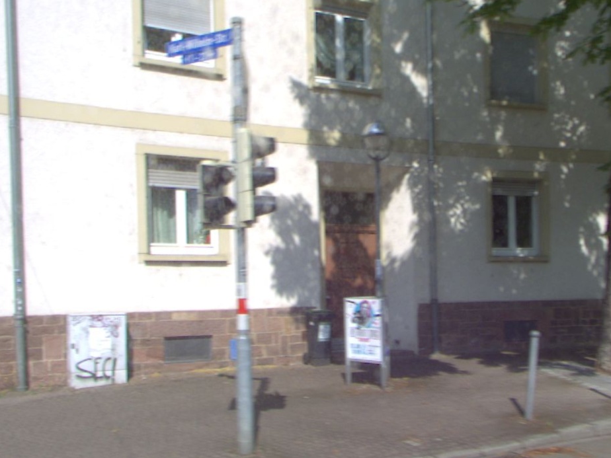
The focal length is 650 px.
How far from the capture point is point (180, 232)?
10909 mm

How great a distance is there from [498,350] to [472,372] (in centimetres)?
285

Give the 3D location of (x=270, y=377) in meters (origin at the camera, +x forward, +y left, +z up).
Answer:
(9.91, 0.54, -2.21)

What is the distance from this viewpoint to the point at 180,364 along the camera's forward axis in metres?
10.5

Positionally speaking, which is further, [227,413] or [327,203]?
[327,203]

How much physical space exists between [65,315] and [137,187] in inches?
87.1

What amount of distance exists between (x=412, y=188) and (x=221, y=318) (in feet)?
14.6

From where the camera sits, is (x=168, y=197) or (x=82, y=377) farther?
(x=168, y=197)

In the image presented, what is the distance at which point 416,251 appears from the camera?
41.0 ft

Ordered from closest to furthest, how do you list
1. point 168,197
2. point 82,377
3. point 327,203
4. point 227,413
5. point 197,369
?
point 227,413
point 82,377
point 197,369
point 168,197
point 327,203

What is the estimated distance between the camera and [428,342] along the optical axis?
12343mm

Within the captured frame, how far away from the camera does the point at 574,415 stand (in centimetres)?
720

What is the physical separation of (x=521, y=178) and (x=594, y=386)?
557 cm

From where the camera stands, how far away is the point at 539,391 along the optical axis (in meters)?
8.41

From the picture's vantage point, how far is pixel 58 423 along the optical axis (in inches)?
292

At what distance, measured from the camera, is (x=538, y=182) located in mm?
13549

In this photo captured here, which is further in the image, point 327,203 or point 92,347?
point 327,203

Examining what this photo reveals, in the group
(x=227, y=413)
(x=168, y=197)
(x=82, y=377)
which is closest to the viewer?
(x=227, y=413)

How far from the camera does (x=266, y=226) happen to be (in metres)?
11.3

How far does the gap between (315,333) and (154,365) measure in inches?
107

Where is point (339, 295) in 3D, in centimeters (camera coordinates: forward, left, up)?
(1262, -68, -126)

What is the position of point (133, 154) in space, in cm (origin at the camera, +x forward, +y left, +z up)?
(1047, 268, 110)

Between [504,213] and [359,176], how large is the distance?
485cm
